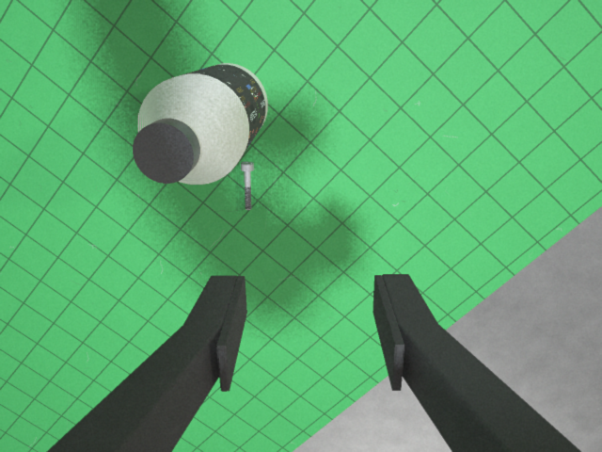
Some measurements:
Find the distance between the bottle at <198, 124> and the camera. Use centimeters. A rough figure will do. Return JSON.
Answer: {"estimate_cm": 24}
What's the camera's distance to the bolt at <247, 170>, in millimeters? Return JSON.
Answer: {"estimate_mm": 388}
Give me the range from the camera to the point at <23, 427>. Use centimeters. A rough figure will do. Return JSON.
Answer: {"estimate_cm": 53}
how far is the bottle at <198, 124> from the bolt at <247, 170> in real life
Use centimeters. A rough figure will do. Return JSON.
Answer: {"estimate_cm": 15}
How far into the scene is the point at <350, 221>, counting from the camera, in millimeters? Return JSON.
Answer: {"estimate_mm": 414}
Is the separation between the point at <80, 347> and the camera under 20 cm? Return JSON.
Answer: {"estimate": false}
